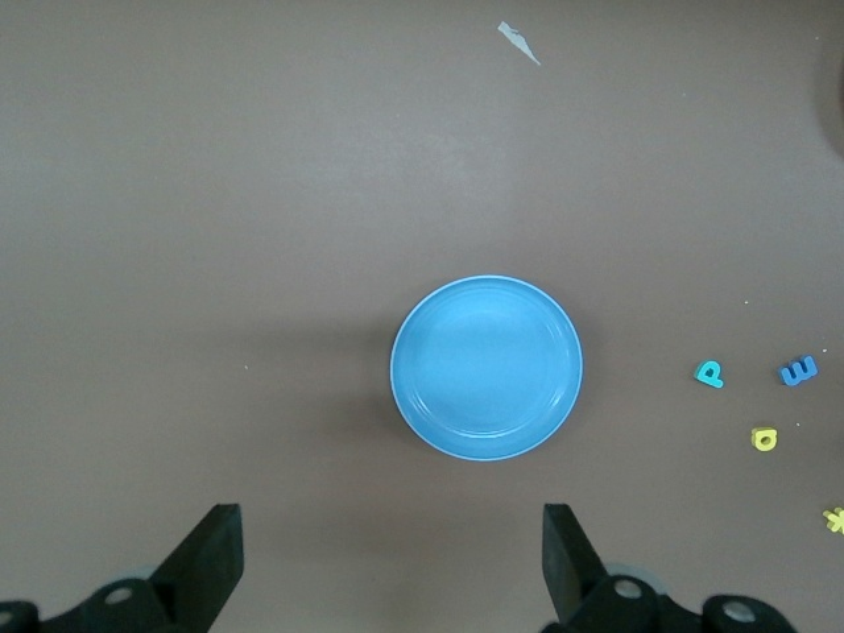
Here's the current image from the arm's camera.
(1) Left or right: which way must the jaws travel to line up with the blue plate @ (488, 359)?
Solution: Right
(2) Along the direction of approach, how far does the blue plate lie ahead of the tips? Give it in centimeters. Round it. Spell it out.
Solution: Thirty-seven centimetres
